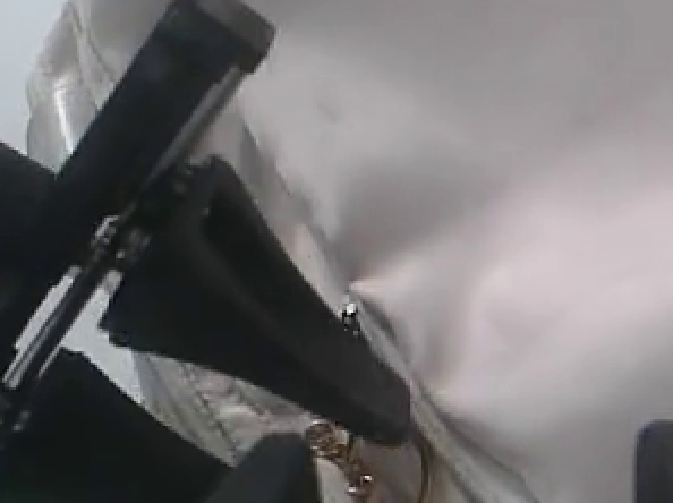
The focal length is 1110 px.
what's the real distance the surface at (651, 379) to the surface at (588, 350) 1.8 centimeters
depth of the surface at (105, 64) 38.0 centimeters
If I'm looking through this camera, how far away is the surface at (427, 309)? 30.5 centimeters
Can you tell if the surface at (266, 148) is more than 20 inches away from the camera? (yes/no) No
